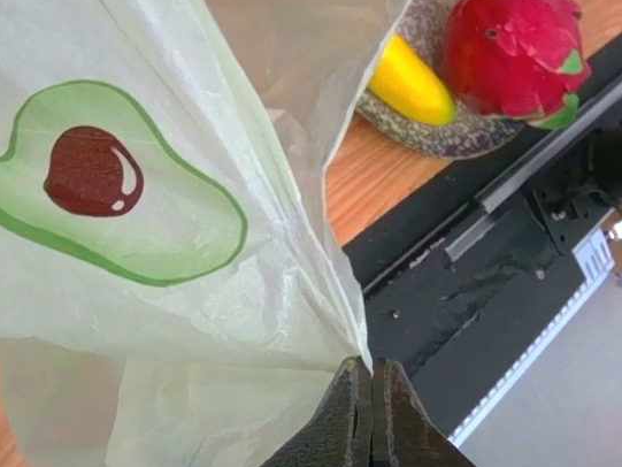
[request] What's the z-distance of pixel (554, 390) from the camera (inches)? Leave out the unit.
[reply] 22.8
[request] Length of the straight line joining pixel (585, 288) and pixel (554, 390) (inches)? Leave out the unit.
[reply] 3.8
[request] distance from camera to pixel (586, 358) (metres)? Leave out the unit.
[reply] 0.608
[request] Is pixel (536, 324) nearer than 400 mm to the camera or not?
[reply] nope
